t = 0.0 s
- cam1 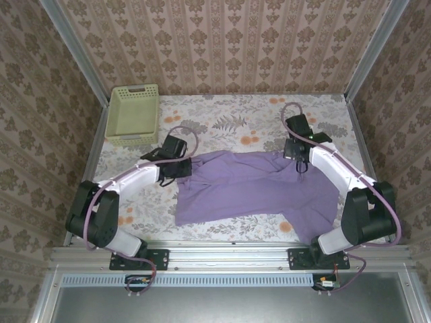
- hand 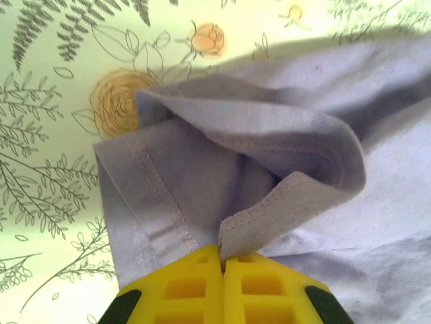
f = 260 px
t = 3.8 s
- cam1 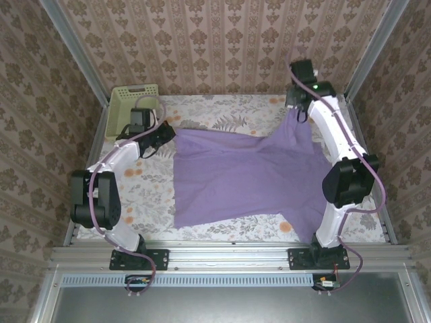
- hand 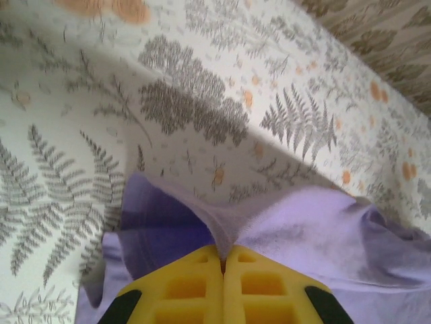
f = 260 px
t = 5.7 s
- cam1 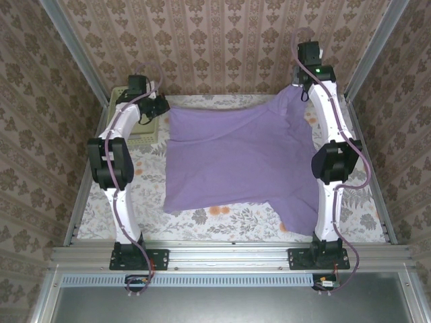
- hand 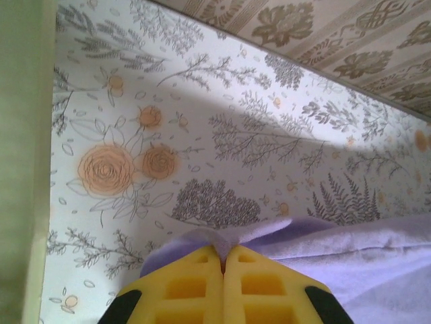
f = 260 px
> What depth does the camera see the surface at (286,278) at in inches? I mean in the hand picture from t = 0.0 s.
2.7
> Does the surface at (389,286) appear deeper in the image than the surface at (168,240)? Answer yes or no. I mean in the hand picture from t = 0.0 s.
yes
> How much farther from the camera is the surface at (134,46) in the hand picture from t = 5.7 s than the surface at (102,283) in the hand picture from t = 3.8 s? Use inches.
1.6
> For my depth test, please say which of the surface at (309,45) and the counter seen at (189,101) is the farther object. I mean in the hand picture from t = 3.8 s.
surface at (309,45)
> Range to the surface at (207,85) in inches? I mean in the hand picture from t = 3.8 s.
10.3
